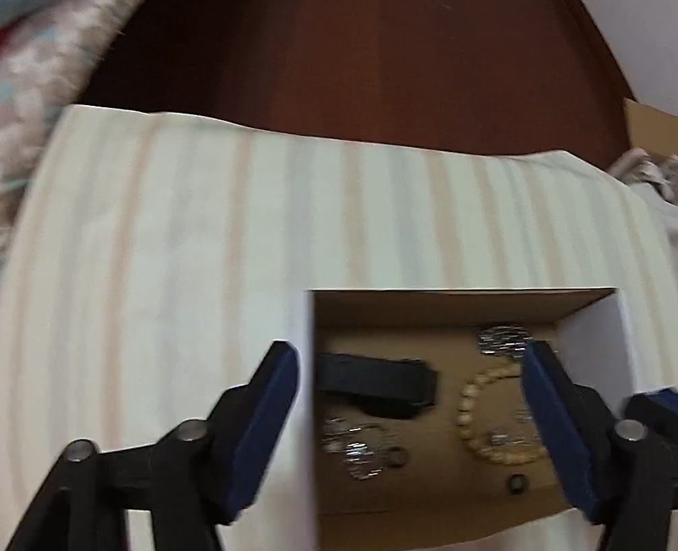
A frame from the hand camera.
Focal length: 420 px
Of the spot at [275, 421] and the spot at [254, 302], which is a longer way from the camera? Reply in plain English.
The spot at [254, 302] lies farther out.
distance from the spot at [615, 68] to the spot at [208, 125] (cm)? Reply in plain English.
About 126.8 cm.
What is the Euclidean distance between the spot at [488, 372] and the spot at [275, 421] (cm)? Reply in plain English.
About 18.6 cm apart.
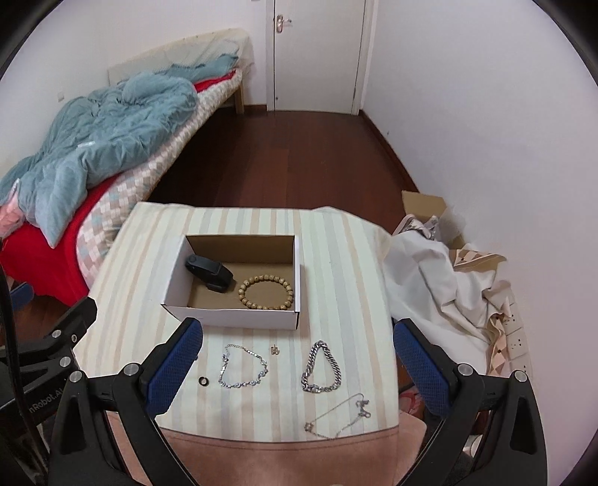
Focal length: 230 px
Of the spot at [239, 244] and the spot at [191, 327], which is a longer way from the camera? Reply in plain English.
The spot at [239, 244] lies farther out.
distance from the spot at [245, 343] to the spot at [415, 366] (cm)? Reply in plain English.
About 27.2 cm.
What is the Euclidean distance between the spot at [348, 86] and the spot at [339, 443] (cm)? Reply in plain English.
About 251.0 cm apart.
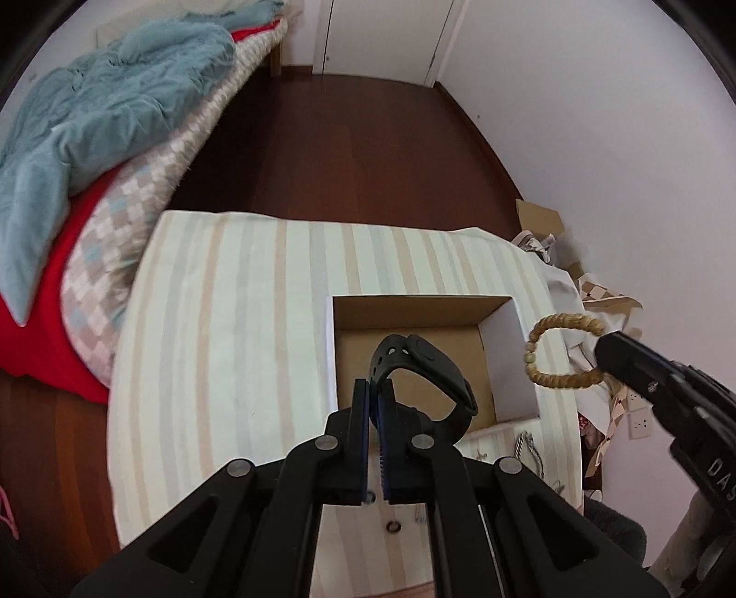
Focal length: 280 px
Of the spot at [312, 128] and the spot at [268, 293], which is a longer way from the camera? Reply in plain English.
The spot at [312, 128] lies farther out.
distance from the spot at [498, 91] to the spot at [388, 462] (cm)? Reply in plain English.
About 171.6 cm.
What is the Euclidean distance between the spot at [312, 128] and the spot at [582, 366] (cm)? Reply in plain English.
About 147.2 cm apart.
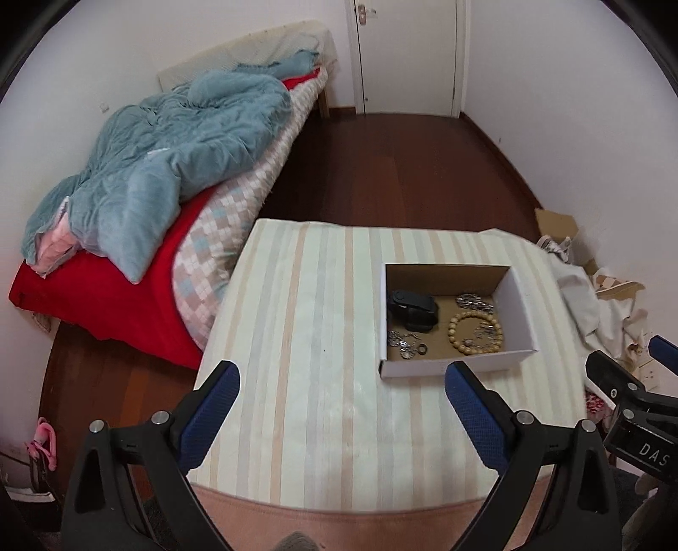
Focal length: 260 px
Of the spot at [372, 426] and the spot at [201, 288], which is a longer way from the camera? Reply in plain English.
The spot at [201, 288] lies farther out.
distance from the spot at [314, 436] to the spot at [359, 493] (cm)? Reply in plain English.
About 8.9 cm.
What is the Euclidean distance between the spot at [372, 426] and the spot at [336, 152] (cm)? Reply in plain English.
About 160.5 cm apart.
